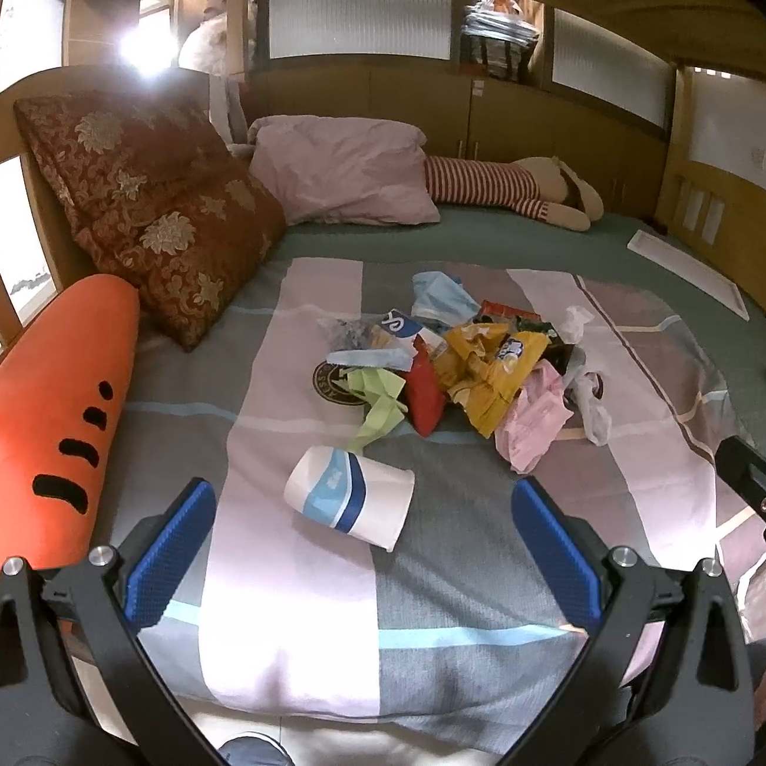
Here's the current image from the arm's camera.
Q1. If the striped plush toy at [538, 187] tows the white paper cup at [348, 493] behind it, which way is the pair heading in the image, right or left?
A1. Right

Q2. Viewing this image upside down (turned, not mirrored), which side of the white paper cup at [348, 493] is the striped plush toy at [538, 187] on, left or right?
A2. Left

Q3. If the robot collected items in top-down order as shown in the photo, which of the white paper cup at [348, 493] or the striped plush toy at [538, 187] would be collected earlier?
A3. The striped plush toy

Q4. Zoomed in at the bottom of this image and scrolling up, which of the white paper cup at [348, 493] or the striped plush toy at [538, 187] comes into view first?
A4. The white paper cup

